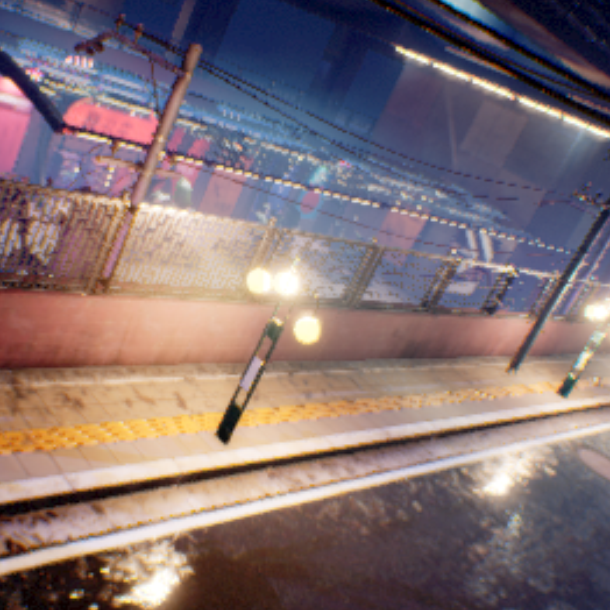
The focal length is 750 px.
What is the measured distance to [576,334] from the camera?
20915 mm

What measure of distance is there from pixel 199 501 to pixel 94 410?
1.57 meters

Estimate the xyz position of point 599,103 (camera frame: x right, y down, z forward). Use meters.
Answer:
(11.20, -7.81, 29.50)

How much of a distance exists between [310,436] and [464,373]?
644 centimetres

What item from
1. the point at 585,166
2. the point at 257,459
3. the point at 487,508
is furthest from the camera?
the point at 585,166

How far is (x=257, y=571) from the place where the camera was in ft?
24.7

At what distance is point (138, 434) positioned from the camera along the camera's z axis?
8316 mm

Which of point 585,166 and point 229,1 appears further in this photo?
point 229,1

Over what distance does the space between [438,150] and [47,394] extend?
40.1 meters

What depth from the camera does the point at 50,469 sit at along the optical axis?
23.3 feet

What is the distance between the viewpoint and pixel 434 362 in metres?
15.5

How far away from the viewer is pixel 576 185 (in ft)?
143

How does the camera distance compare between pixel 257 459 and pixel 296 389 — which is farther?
pixel 296 389

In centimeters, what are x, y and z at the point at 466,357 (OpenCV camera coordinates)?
(347, 112, 1674)

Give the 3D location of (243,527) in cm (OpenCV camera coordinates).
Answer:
(-70, 238, 805)

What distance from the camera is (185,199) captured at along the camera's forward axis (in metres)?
32.4

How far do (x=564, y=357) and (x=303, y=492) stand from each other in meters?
13.7

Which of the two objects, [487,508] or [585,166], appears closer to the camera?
[487,508]

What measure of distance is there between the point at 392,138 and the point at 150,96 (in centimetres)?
2372

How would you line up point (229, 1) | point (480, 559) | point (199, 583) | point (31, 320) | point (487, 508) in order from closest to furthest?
1. point (199, 583)
2. point (31, 320)
3. point (480, 559)
4. point (487, 508)
5. point (229, 1)

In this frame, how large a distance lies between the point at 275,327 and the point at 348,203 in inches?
1639

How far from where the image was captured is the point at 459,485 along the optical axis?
37.4 feet

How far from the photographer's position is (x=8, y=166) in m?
31.8
